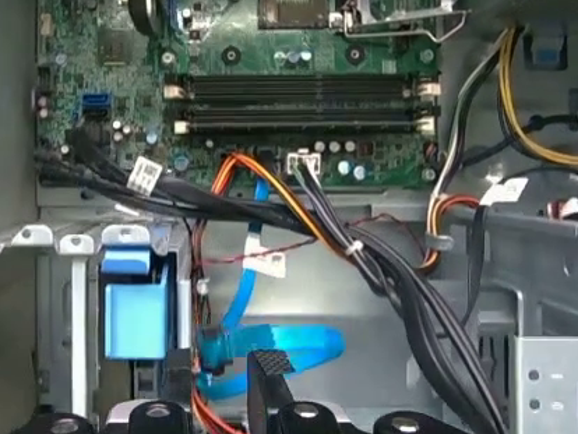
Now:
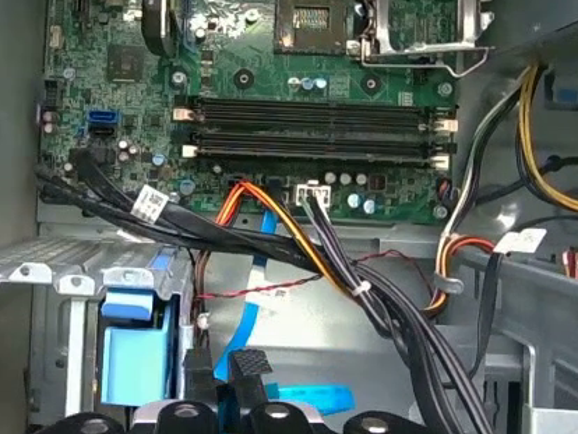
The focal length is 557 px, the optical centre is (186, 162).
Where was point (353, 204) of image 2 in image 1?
[344, 171]
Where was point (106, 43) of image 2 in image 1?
[96, 29]
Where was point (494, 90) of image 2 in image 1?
[475, 55]
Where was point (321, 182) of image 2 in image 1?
[311, 150]
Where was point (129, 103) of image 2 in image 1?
[120, 86]
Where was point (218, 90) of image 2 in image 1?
[207, 67]
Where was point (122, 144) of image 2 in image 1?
[116, 124]
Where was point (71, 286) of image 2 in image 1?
[71, 246]
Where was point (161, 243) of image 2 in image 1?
[158, 216]
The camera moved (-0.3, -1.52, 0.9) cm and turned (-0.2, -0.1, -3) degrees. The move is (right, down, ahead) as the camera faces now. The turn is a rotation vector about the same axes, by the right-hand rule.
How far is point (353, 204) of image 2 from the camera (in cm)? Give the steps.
Same point in image 1: (344, 171)
Lens distortion: small
Corrected for the turn = (344, 171) rotated by (0.2, 0.1, 3) degrees = (344, 177)
Parallax in y = 177 - 204 = -27 px
Pixels from centre = 177 - 162 = 15 px
Depth = (focal length * move down - pixels from centre * move ahead) / parallax = (557 * (-1.52) - 15 * 0.9) / (-27) = (-846.64 - 13.5) / (-27) = -860.14 / (-27) = 31.9 cm
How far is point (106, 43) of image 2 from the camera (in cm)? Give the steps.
Same point in image 1: (96, 29)
Lens distortion: small
Corrected for the turn = (96, 29) rotated by (0.2, 0.1, 3) degrees = (104, 22)
Parallax in y = 22 - 43 = -21 px
Pixels from centre = 22 - 162 = -140 px
Depth = (focal length * move down - pixels from centre * move ahead) / parallax = (557 * (-1.52) - (-140) * 0.9) / (-21) = (-846.64 - (-126)) / (-21) = -720.64 / (-21) = 34.3 cm
